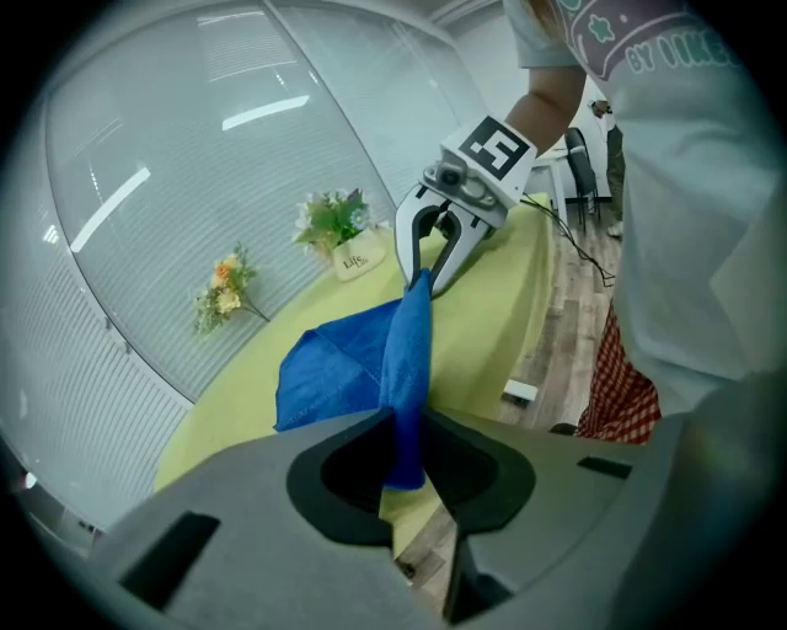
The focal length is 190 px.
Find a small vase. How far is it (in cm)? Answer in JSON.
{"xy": [357, 256], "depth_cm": 37.0}
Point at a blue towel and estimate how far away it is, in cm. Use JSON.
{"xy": [362, 362], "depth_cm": 15.2}
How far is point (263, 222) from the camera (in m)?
0.468
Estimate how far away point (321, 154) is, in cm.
53.2
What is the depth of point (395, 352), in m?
0.134
